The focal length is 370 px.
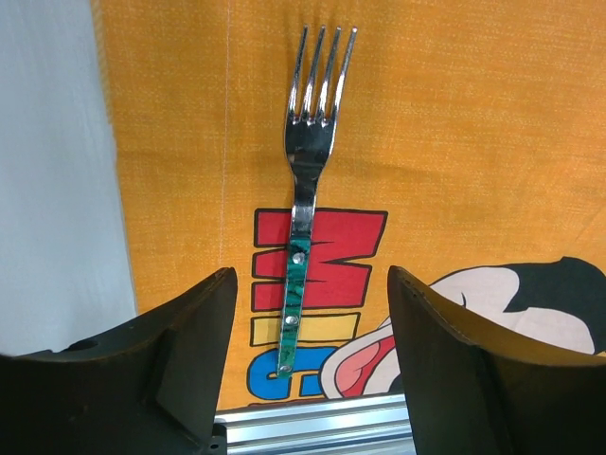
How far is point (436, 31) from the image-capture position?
0.527ft

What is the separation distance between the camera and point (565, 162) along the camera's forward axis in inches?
8.40

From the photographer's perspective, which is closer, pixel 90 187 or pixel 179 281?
pixel 90 187

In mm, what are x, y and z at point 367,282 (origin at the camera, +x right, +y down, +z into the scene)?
(38, 35, 236)

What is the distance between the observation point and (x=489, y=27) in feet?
0.538

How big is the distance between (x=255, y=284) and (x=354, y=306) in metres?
0.070

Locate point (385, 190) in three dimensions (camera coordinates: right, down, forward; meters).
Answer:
(0.042, -0.021, 0.200)

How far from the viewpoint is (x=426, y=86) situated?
174 mm

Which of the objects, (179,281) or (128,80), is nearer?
(128,80)

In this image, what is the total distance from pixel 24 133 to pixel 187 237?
0.268 ft

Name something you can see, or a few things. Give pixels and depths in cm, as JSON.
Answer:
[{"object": "green-handled fork", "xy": [308, 153], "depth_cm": 17.7}]

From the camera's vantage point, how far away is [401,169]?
195mm

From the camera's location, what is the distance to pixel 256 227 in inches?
7.72

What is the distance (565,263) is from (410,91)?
187mm

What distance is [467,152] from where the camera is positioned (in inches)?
7.78

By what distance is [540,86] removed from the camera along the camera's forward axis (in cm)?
18.4

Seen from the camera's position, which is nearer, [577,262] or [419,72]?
[419,72]

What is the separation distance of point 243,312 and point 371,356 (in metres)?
0.111
